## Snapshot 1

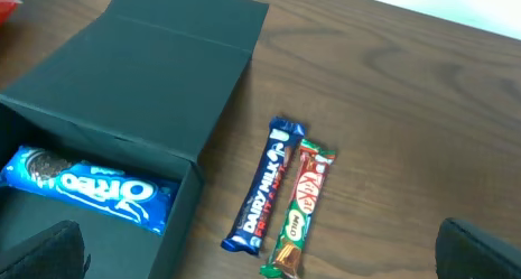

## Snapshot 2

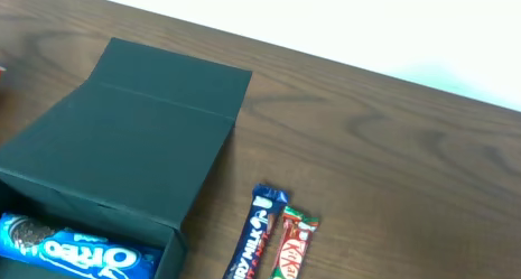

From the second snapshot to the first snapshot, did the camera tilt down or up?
down

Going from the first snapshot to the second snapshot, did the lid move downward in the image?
yes

